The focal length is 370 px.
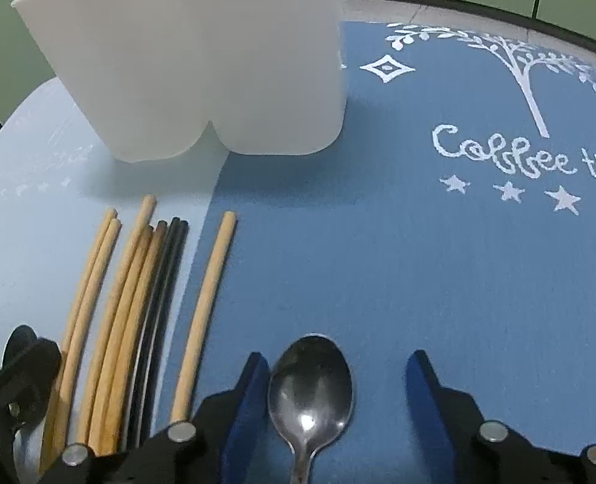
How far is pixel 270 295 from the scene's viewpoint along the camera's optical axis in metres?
0.14

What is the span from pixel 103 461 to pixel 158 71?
158mm

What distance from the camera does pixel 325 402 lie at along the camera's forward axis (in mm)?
108

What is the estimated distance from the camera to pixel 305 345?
0.12m

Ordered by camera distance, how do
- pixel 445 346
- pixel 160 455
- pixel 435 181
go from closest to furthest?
pixel 160 455 < pixel 445 346 < pixel 435 181

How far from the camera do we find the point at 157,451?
67mm

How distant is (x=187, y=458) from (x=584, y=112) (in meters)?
0.27

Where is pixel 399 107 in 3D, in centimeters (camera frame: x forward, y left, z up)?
(19.0, -5.4, 7.5)

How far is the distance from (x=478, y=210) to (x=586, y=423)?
0.328 feet

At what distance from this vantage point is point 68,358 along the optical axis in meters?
0.14

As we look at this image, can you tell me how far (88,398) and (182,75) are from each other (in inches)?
5.93

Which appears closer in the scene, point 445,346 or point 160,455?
point 160,455

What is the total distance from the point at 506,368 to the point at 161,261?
0.476ft

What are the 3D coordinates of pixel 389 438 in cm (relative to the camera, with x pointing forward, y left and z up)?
(10.6, -2.9, -6.4)

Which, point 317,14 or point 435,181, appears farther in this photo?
point 435,181

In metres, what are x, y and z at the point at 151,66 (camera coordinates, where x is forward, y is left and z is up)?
(0.150, 0.070, 0.082)

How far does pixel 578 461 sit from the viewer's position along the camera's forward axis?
53 millimetres

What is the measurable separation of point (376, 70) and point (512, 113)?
88 millimetres

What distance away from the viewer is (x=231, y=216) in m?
0.16

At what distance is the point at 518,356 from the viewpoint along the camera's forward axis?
0.365ft

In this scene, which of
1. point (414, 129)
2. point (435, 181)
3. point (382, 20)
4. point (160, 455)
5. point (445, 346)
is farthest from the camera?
point (382, 20)

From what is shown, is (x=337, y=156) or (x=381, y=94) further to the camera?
(x=381, y=94)

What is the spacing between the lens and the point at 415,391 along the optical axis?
0.10m
